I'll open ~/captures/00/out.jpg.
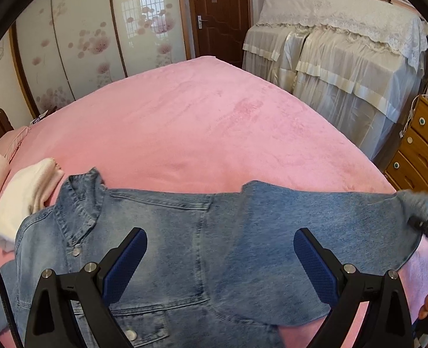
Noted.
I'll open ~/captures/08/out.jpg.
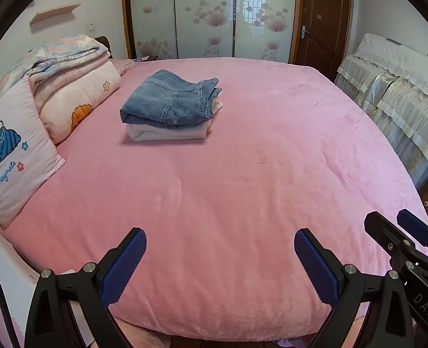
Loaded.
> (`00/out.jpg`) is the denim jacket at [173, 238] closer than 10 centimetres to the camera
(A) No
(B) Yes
A
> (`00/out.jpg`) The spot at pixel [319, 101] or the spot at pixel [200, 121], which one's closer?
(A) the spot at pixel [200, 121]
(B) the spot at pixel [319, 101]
A
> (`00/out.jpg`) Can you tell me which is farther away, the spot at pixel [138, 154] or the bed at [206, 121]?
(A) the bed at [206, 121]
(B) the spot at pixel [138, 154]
A
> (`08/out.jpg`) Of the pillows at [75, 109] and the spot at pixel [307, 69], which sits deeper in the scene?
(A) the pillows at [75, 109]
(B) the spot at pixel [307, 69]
B
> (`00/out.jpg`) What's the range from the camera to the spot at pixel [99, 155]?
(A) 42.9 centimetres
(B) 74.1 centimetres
A
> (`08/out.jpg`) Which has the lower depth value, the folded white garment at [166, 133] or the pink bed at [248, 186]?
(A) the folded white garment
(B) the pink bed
B
